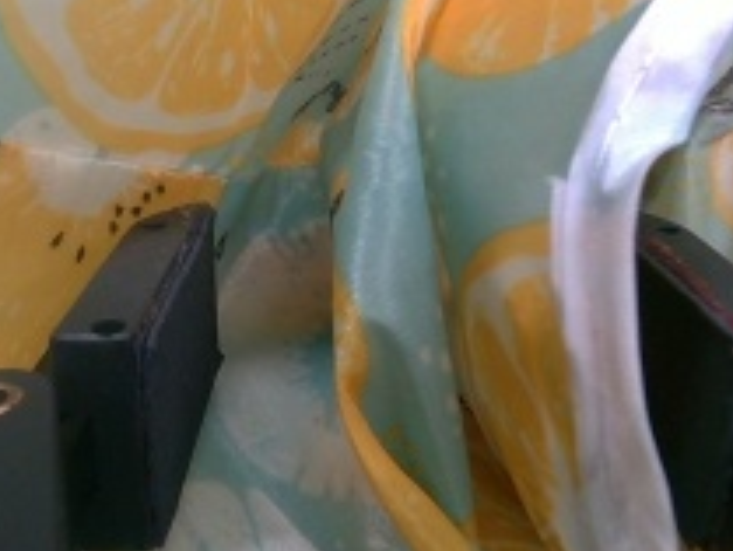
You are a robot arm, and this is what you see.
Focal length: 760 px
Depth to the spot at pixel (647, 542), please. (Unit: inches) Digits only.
2.8
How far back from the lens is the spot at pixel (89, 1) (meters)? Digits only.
0.074
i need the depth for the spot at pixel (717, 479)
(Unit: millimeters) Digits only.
69
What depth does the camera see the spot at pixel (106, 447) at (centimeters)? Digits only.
6.5
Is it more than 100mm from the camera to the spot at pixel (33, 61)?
no
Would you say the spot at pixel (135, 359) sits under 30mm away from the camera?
no
